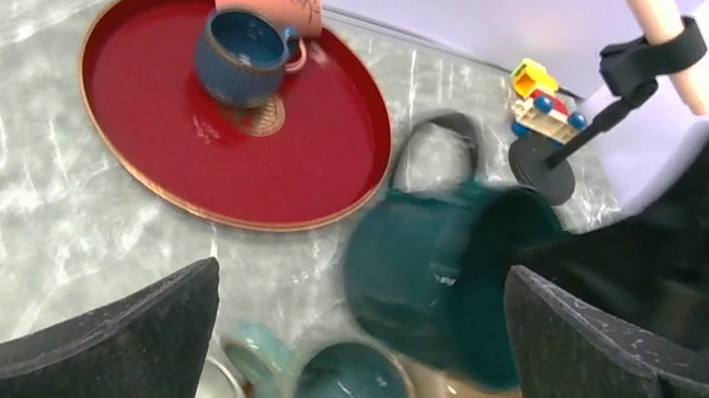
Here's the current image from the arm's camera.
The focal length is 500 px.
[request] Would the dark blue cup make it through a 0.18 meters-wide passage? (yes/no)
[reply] Yes.
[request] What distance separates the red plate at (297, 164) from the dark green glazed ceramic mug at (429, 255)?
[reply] 0.326 meters.
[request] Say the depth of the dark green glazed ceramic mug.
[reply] 0.194 meters.
